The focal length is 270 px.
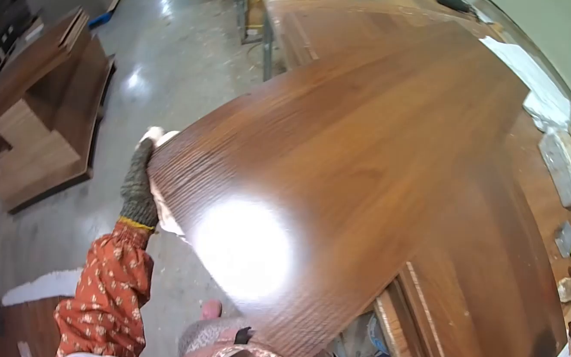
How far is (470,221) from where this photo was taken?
0.338 m

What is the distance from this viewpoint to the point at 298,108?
416 millimetres

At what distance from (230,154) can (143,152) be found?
133 mm

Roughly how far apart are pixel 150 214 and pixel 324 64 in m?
0.397

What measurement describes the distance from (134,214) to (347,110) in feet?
1.176

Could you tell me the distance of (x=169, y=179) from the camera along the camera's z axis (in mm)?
347

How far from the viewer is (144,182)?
0.341 metres

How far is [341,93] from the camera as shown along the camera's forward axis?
43.1 centimetres

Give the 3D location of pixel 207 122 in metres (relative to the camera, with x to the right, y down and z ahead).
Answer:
(-0.123, -0.088, 0.395)

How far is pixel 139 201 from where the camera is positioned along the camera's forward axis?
1.091 ft

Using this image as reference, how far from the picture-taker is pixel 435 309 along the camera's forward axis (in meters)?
0.290

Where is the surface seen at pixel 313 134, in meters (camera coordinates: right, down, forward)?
(0.041, -0.065, 0.390)

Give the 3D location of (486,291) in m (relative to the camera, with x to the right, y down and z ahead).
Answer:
(0.310, 0.174, 0.298)

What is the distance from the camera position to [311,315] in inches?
10.86

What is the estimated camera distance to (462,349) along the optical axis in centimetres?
26.0
